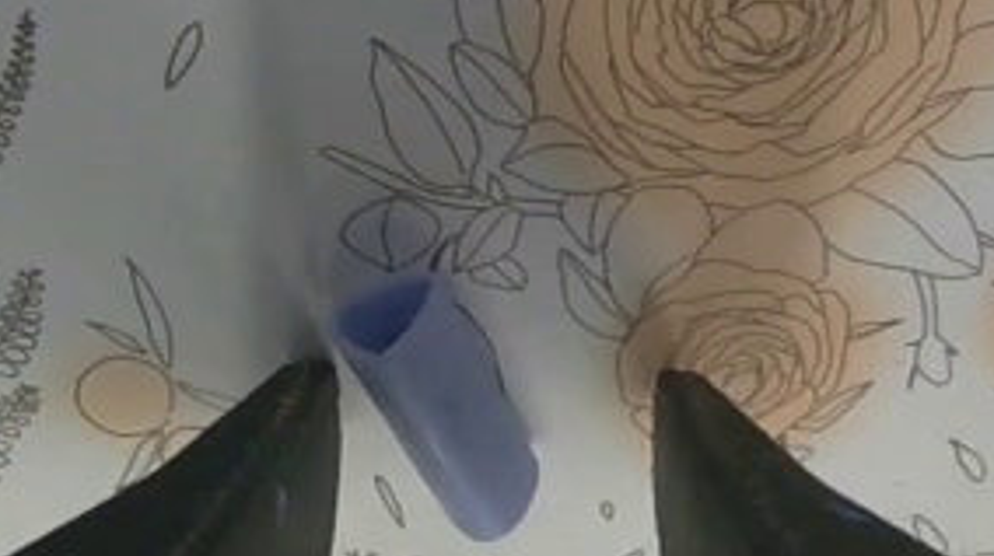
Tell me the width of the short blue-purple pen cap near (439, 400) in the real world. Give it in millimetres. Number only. 13
